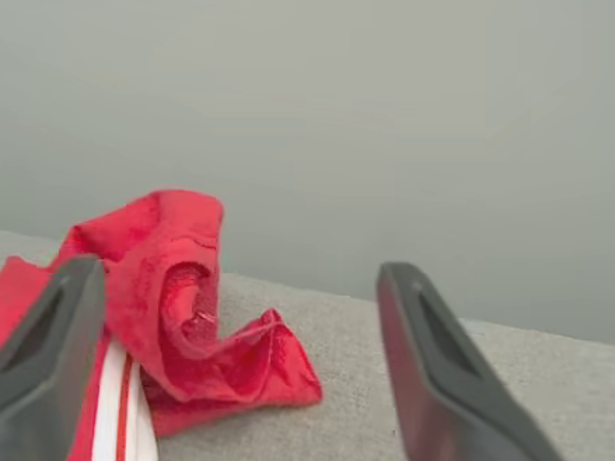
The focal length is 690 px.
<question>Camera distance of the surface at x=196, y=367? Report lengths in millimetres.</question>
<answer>269 millimetres</answer>
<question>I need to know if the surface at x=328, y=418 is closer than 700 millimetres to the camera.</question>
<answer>yes</answer>
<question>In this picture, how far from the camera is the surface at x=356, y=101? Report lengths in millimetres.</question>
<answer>512 millimetres</answer>
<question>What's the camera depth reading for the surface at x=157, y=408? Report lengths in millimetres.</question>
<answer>281 millimetres</answer>
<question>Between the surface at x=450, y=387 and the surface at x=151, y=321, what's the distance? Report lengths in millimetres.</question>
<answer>176 millimetres</answer>
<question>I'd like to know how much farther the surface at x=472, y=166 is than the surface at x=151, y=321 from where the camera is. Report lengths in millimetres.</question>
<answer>271 millimetres</answer>
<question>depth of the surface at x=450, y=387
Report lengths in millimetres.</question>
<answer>86 millimetres</answer>
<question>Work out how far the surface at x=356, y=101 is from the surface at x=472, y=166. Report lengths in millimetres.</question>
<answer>96 millimetres</answer>
